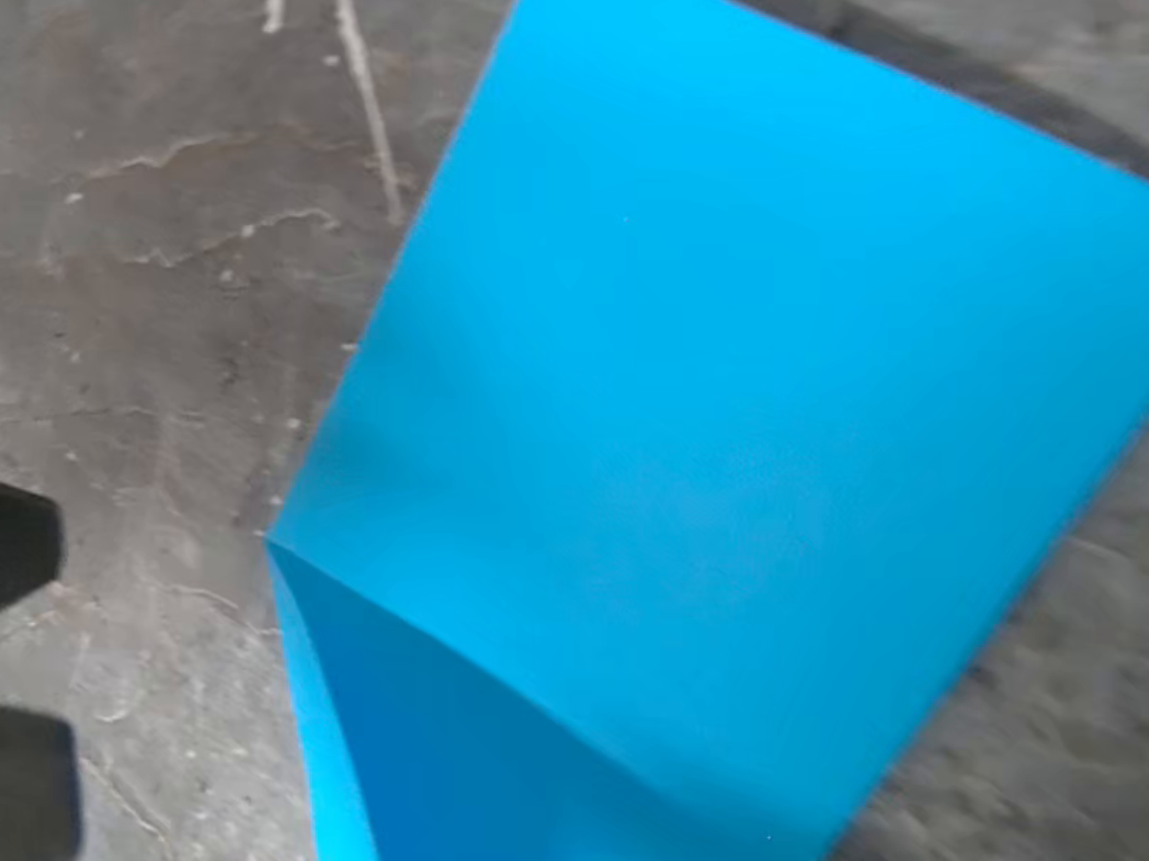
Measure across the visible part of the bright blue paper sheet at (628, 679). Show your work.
Physical span ≈ 10.5 cm
Endpoints: (307, 459), (843, 827)
Span in the image = sqrt((843 - 307)^2 + (827 - 459)^2) = 650 px
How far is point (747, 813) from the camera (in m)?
0.135
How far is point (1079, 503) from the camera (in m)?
0.116
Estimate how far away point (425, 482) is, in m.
0.164
